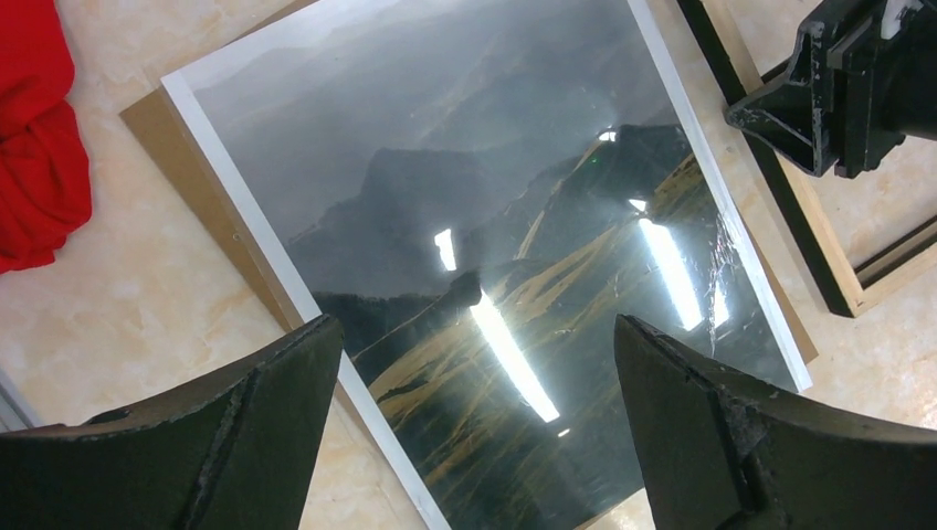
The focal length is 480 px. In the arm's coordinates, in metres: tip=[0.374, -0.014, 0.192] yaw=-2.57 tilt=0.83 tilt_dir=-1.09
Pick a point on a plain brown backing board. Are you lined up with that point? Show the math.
Plain brown backing board: pixel (150, 116)
Spot straight below the gripper: (452, 283)
Error right in the image: about -0.184 m
Error up in the image: about 0.103 m
Image right, in the arm's axes = (cos(yaw), sin(yaw)) = (cos(-2.57), sin(-2.57)) = (-0.841, -0.541)
Image up, in the arm's axes = (-sin(yaw), cos(yaw)) = (0.541, -0.841)
Move = error right * image right + error up * image up = -0.184 * (-0.841, -0.541) + 0.103 * (0.541, -0.841) = (0.210, 0.013) m
Target = tip + move = (0.374, -0.014) + (0.210, 0.013) = (0.584, -0.001) m
Length of the move = sqrt(0.210^2 + 0.013^2) = 0.210 m
Lined up (within 0.02 m)? 0.210 >= 0.02, so no
